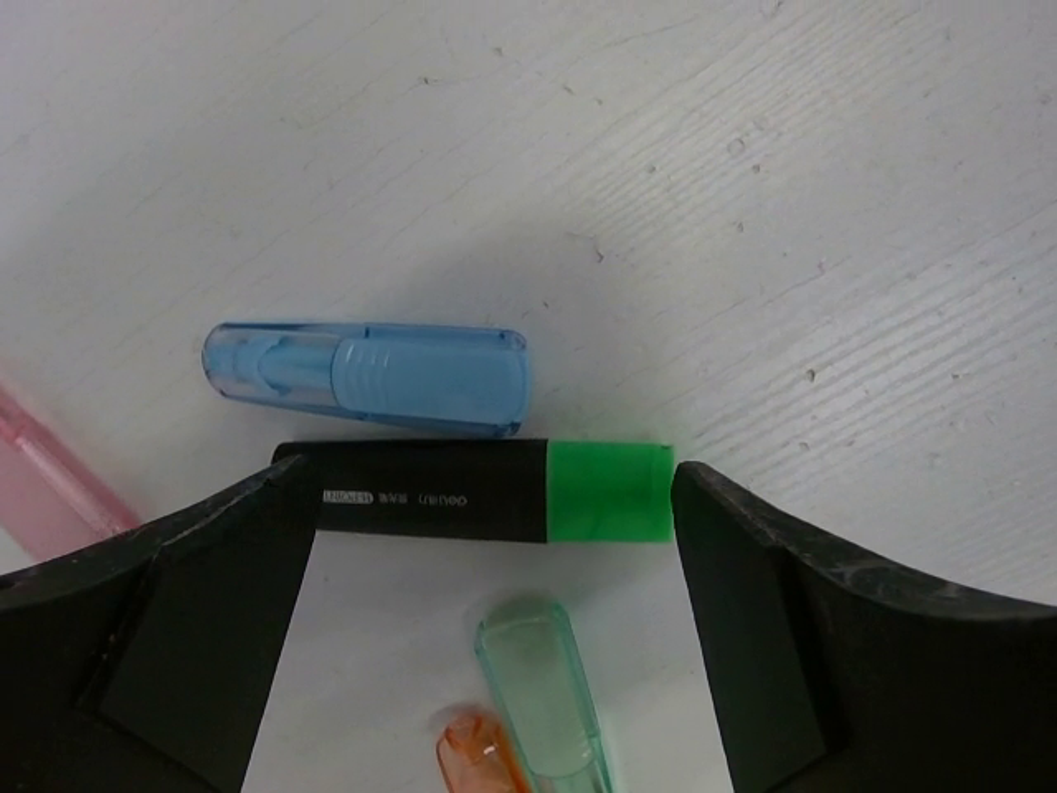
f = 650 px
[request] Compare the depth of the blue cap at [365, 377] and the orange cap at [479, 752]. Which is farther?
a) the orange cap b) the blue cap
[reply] a
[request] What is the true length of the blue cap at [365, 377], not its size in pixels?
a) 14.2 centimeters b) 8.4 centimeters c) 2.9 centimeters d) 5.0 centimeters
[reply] b
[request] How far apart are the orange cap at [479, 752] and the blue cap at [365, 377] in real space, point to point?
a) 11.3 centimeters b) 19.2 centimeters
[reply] a
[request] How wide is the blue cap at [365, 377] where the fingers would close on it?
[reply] 2.4 centimeters
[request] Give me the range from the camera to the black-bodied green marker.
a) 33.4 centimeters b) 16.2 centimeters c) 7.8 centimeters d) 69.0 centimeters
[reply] b
